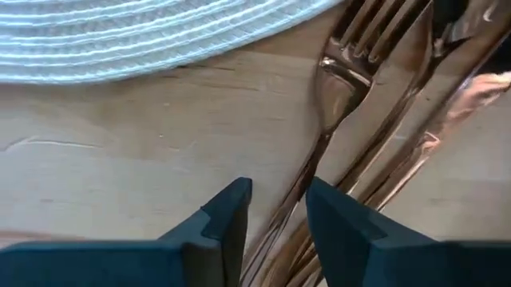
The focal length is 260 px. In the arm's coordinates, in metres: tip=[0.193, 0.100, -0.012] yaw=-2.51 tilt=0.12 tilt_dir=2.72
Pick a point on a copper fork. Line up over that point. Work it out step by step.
Copper fork: at (377, 20)
Where the gripper would land: (279, 185)
Gap right in the picture ~ 0.029 m
Gap up in the picture ~ 0.064 m
Picture right, in the arm's axes = (cos(yaw), sin(yaw)) = (cos(-2.51), sin(-2.51)) = (-0.807, -0.590)
Picture up, in the arm's axes = (-sin(yaw), cos(yaw)) = (0.590, -0.807)
Move = gap right * picture right + gap up * picture up = 0.029 * (-0.807, -0.590) + 0.064 * (0.590, -0.807) = (0.014, -0.069) m
Target = tip + move = (0.193, 0.100) + (0.014, -0.069) = (0.207, 0.031) m
Length of the move = sqrt(0.014**2 + (-0.069)**2) = 0.070 m
Already lined up (within 0.02 m)? 0.070 >= 0.02, so no
